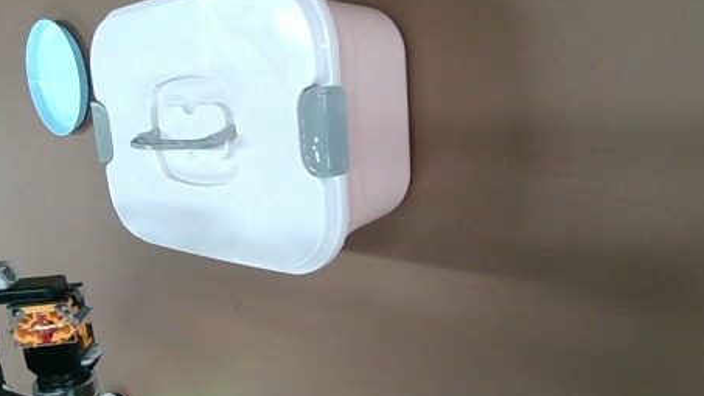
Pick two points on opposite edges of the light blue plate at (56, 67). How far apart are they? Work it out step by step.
Real span ≈ 18.2 cm
Edges: (44, 19), (69, 132)
Span in pixels = sqrt((69 - 44)^2 + (132 - 19)^2) = 116 px
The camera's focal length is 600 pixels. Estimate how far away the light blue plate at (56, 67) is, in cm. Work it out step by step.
Depth = focal length * real span / span in pixels = 600 * 18.2 / 116 = 94.1 cm
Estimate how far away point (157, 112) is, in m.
0.58
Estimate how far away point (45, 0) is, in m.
0.98
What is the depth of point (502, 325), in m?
0.55
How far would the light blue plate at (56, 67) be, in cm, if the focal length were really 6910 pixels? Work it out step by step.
Depth = focal length * real span / span in pixels = 6910 * 18.2 / 116 = 1084.2 cm
